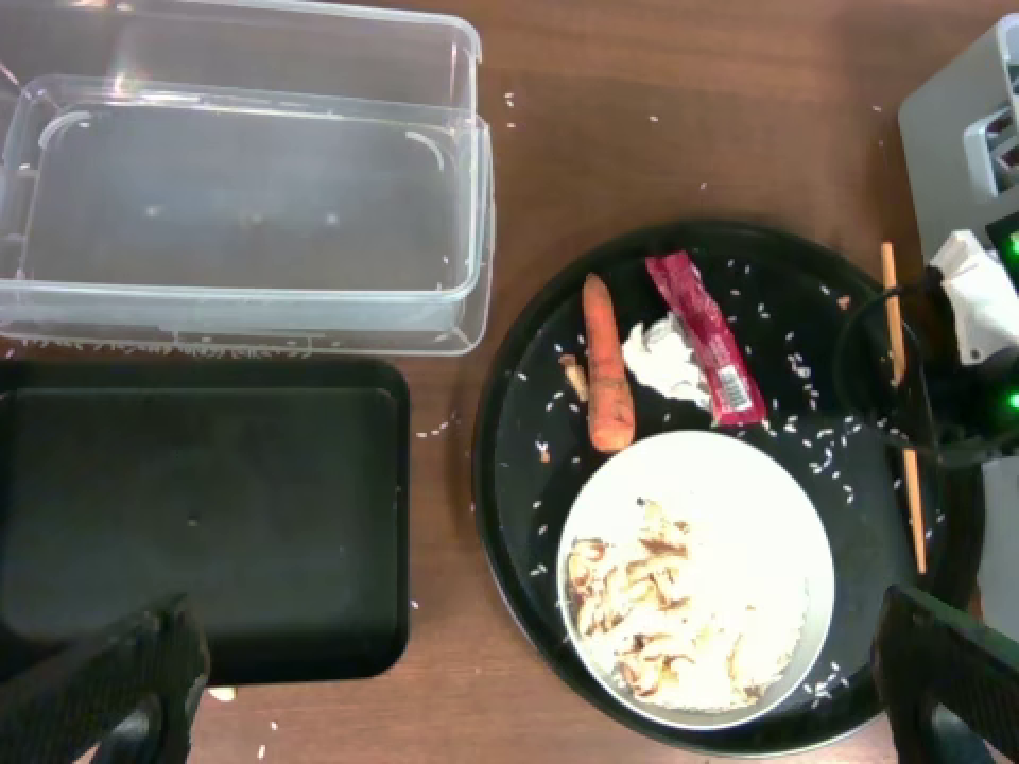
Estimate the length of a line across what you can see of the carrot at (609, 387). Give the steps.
True span ≈ 11.9 cm
Endpoints: (604, 282), (613, 450)
Span in pixels = sqrt((613 - 604)^2 + (450 - 282)^2) = 168 px
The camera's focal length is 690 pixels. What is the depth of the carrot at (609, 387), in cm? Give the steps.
Distance = focal length * true span / span in pixels = 690 * 11.9 / 168 = 48.9 cm
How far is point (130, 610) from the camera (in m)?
0.410
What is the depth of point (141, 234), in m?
0.462
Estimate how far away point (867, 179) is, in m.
0.567
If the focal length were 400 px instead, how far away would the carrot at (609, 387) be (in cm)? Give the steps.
Distance = focal length * true span / span in pixels = 400 * 11.9 / 168 = 28.3 cm
